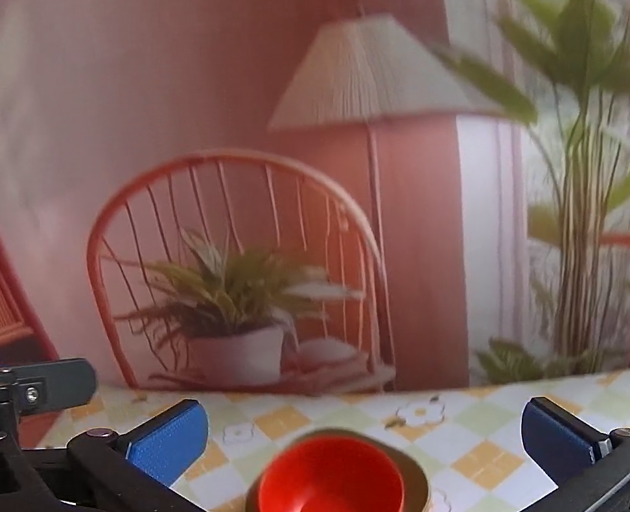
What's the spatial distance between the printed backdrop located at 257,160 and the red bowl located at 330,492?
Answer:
~389 millimetres
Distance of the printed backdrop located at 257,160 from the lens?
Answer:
~590 millimetres
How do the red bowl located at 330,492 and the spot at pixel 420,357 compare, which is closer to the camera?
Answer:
The red bowl located at 330,492
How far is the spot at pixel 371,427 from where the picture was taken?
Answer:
~551 millimetres
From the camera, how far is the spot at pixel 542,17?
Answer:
~525 millimetres
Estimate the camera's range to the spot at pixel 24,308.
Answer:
~692 millimetres
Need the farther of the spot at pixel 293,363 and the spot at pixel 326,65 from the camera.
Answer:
The spot at pixel 293,363
